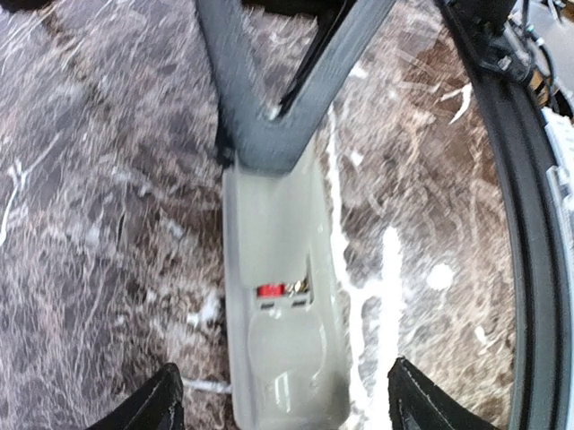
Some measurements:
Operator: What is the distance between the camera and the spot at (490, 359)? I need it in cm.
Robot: 12.6
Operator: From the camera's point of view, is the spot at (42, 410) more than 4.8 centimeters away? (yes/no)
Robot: yes
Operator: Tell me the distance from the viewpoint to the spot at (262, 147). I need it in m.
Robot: 0.082
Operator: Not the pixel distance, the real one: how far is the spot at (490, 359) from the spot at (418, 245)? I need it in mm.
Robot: 78
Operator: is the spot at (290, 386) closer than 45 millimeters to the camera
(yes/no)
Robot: no
